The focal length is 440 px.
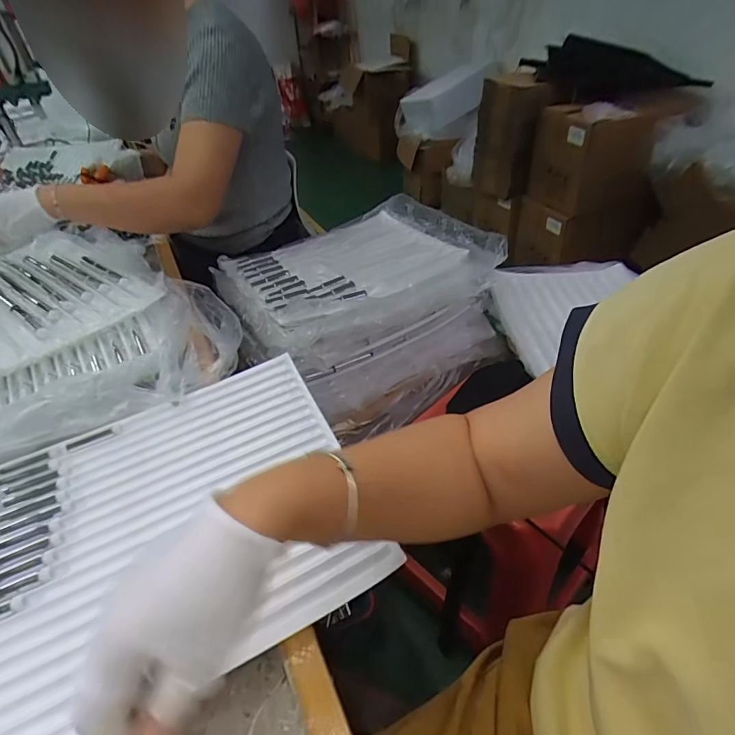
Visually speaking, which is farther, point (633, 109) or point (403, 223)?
point (633, 109)

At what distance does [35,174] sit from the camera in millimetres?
1211

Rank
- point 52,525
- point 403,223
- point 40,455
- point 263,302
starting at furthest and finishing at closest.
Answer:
1. point 403,223
2. point 263,302
3. point 40,455
4. point 52,525

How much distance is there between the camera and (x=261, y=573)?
22.2 cm

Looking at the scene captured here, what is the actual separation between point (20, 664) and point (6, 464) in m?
0.24

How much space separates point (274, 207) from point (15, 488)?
0.75m

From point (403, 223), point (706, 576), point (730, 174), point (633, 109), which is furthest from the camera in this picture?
point (633, 109)

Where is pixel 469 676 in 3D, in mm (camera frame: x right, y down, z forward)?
(93, 282, 406)

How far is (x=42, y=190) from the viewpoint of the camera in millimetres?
724

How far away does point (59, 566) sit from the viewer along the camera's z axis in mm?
409

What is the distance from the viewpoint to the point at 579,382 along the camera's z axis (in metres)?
0.25

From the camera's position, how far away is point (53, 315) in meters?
0.68

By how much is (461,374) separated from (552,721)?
0.65 meters

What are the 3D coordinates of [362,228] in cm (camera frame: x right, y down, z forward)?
(-1.2, -33.4, 106.8)

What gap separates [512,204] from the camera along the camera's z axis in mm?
1979

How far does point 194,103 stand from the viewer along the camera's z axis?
0.73 metres

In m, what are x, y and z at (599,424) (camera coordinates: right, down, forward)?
(0.123, 0.030, 0.235)

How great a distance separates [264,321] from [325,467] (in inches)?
20.88

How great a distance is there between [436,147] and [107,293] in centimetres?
232.5

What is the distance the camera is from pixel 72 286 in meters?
0.75

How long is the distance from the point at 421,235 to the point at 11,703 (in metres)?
0.94

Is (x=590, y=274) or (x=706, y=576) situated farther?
(x=590, y=274)
